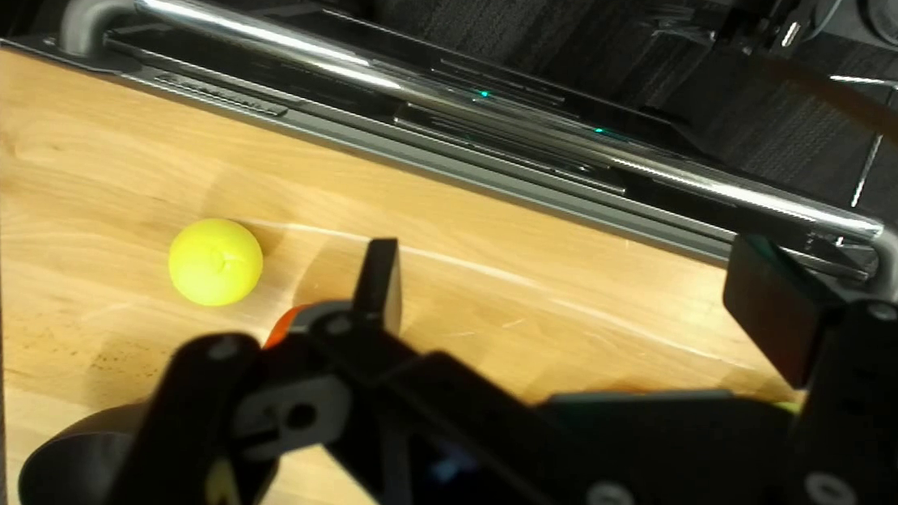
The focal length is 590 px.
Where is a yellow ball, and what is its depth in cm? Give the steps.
Location: (215, 259)
Edges: (168, 262), (262, 262)
Apparent span = 262 - 168 = 94 px
Real span ~ 6.0 cm
Distance = focal length * real span / apparent span = 590 * 6.0 / 94 = 37.7 cm
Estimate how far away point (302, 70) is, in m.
0.451
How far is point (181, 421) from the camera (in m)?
0.090
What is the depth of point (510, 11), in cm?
115.1
